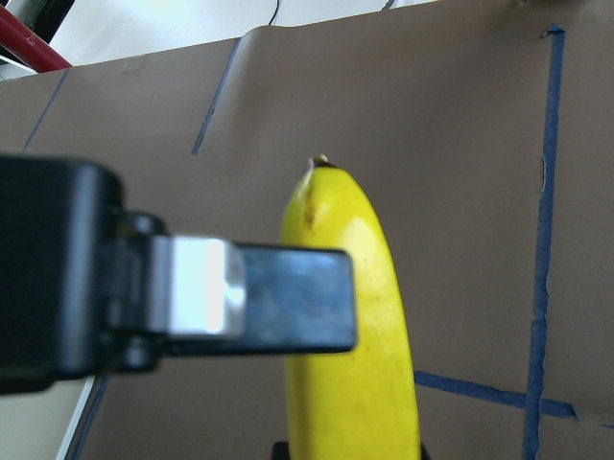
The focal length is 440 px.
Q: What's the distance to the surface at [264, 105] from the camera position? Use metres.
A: 0.542 m
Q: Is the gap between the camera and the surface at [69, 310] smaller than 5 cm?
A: Nope
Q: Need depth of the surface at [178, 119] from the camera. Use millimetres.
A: 606 mm
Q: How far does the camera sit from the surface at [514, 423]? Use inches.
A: 11.7 in
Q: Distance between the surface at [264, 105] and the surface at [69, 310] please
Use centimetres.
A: 50.2 cm
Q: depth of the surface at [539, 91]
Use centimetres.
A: 39.3 cm
